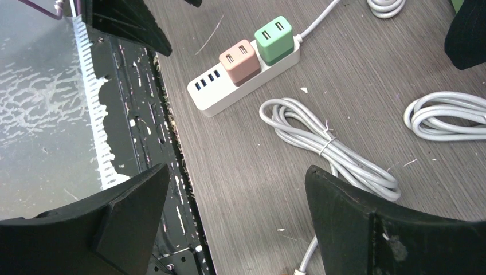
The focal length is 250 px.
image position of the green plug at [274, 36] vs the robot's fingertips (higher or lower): Higher
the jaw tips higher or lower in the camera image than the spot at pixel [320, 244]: Higher
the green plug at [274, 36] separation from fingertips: 0.190m
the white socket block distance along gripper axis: 0.176m
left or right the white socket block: Left
